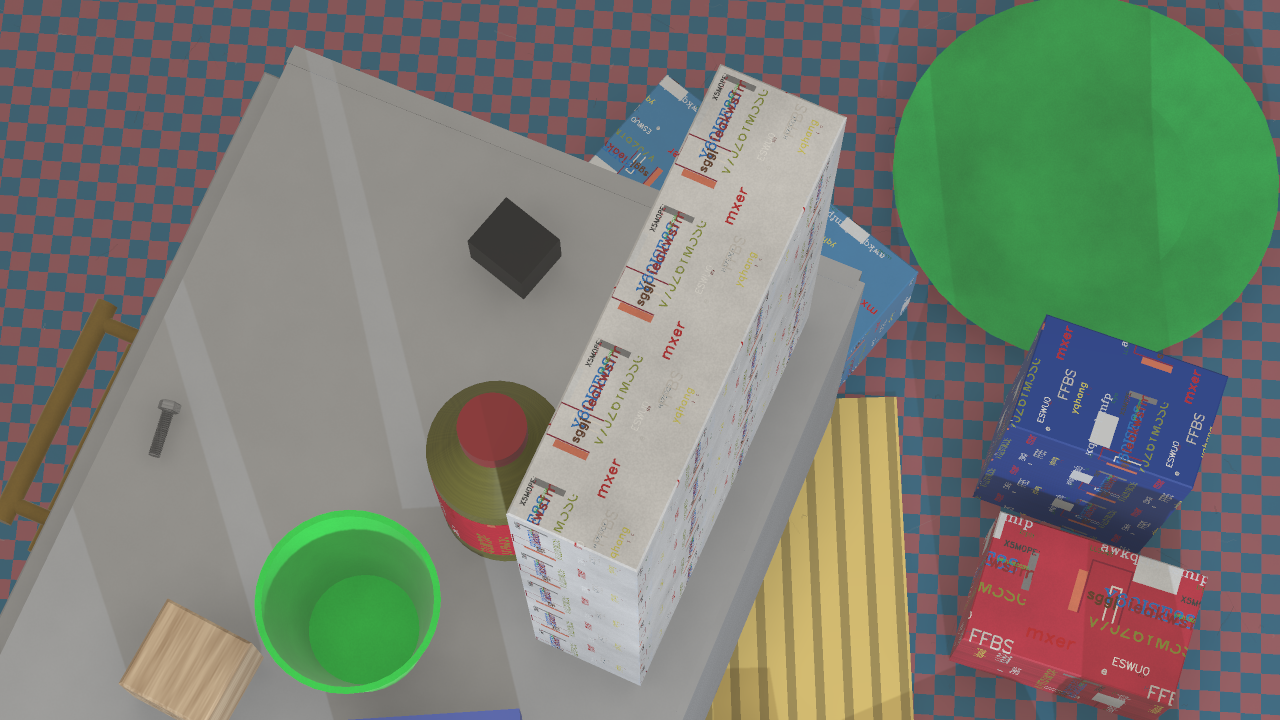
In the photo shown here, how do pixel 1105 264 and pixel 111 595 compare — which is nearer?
pixel 111 595

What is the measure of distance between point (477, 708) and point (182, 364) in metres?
0.219

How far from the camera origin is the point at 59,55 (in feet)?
5.455

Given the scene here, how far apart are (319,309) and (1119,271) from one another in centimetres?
51.1

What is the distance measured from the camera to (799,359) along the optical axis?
134.0 cm

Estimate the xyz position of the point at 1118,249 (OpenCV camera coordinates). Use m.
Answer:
(0.277, -0.064, 1.624)

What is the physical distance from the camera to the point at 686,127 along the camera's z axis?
1573 mm

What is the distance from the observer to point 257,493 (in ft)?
4.345

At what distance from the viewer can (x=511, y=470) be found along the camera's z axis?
120.7cm

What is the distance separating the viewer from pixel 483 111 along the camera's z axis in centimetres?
165.2

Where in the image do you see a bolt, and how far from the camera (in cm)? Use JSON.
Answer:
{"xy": [163, 425], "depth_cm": 132.6}

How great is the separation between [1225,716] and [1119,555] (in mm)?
125

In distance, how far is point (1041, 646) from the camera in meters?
1.494

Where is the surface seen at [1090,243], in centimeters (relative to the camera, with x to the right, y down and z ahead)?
(26.1, -6.8, 162.5)

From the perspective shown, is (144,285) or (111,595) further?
(144,285)

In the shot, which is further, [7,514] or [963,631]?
[963,631]

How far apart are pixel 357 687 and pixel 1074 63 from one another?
0.654 metres

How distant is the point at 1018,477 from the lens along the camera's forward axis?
59.64 inches
